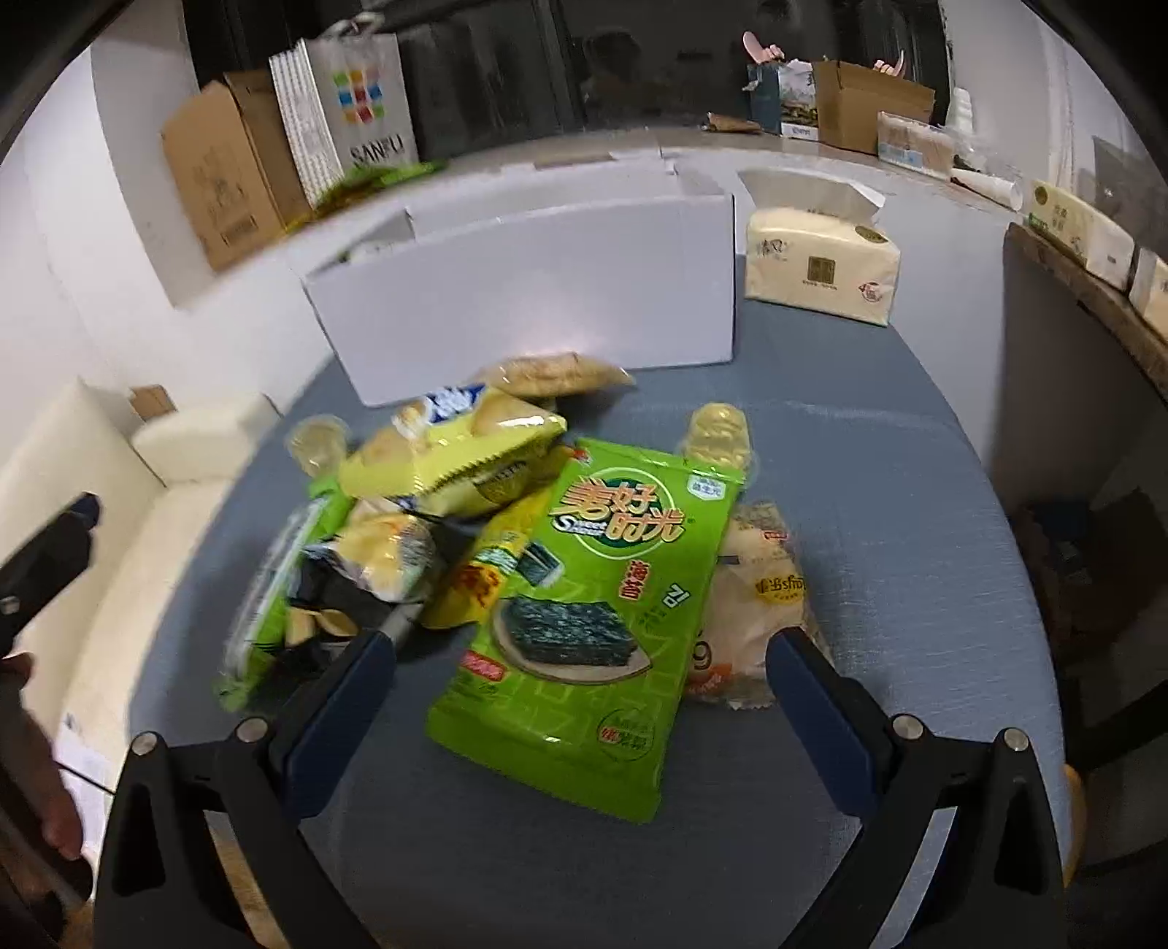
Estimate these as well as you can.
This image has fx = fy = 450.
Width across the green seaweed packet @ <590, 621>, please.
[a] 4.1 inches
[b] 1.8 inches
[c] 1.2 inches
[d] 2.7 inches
[d] 2.7 inches
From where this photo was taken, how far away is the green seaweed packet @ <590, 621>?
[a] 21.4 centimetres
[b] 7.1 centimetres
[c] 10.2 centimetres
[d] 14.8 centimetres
[d] 14.8 centimetres
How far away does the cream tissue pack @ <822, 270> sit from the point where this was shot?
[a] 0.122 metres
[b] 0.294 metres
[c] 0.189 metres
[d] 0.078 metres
[b] 0.294 metres
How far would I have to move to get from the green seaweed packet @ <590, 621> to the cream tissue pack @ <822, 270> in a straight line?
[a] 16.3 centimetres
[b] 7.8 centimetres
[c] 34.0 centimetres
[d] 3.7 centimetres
[c] 34.0 centimetres
